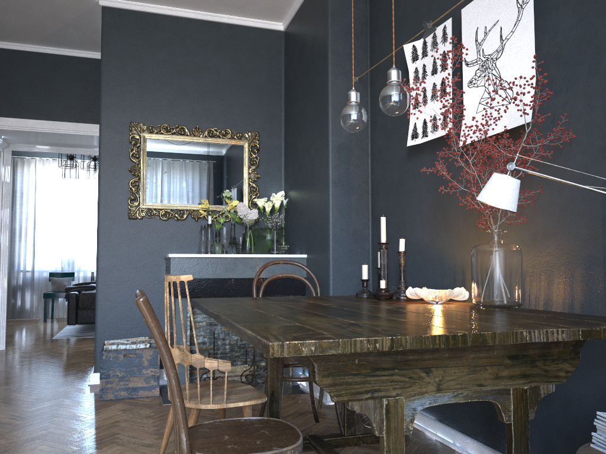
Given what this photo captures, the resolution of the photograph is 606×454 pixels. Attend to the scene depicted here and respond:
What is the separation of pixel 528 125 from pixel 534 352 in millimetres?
1051

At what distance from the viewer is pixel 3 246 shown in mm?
5657

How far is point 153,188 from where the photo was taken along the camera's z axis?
4.17 meters

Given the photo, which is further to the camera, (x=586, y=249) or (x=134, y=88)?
(x=134, y=88)

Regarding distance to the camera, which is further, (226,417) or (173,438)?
(226,417)

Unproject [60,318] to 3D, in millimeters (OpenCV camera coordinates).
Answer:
(-4146, 1431, 8978)

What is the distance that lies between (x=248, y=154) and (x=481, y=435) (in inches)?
113

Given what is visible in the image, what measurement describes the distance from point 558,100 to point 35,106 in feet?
15.4

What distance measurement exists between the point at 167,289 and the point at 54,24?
365 centimetres

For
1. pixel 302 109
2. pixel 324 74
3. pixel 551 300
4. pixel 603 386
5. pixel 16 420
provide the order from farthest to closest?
pixel 302 109
pixel 324 74
pixel 16 420
pixel 551 300
pixel 603 386

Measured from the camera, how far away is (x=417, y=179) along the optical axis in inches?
117

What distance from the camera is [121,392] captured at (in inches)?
137

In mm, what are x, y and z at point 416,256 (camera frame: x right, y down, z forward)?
(643, 121, 2964)

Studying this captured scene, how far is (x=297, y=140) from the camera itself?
13.7 ft

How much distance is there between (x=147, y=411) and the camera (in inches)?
126

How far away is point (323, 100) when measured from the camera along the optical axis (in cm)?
361

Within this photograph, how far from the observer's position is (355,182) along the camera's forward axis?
3.53m

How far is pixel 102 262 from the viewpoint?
404cm

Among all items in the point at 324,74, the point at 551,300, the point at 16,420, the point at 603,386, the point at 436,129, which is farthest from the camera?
the point at 324,74

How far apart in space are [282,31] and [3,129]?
277 cm

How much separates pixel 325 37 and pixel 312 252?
1497 mm

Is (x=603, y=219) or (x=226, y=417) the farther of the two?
(x=226, y=417)

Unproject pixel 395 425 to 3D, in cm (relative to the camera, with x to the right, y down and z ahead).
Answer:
(24, 49, 134)
